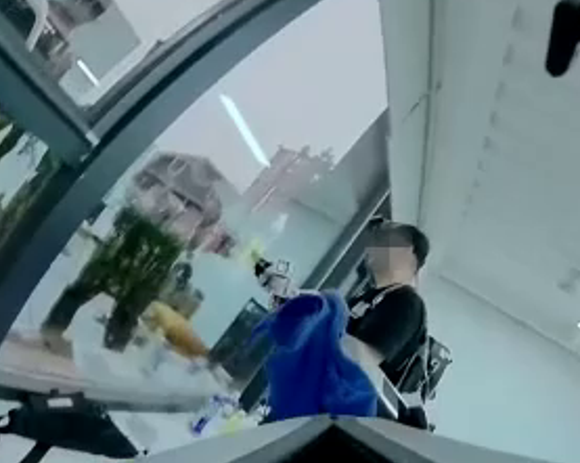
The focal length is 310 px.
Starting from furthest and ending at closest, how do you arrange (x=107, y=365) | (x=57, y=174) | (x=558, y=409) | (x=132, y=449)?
(x=558, y=409) → (x=107, y=365) → (x=132, y=449) → (x=57, y=174)

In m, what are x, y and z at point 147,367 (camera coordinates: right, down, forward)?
(-0.609, 0.558, 1.212)

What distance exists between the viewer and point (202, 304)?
1.330m

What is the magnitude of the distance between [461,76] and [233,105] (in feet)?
4.324

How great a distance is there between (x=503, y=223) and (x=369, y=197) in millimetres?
1363

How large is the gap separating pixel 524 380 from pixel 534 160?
246.3 centimetres

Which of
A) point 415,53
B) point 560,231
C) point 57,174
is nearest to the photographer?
point 57,174

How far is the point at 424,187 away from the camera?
2.433 m

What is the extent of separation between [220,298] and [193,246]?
383mm

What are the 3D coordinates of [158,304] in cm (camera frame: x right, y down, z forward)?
(-49.4, 26.4, 112.3)

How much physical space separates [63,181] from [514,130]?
236.6cm

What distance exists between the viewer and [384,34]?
1093 millimetres

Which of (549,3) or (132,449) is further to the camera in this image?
(549,3)

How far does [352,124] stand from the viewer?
4.826ft

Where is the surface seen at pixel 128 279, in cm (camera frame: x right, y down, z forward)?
(-52.3, 14.7, 97.1)

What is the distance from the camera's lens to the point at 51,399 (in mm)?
711

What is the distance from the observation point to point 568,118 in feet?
4.730

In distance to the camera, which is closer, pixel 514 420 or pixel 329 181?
pixel 329 181

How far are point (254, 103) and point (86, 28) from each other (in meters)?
0.544

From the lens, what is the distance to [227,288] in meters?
1.424

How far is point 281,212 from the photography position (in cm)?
146.1

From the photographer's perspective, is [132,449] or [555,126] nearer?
[132,449]

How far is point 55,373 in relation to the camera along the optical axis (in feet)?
2.791
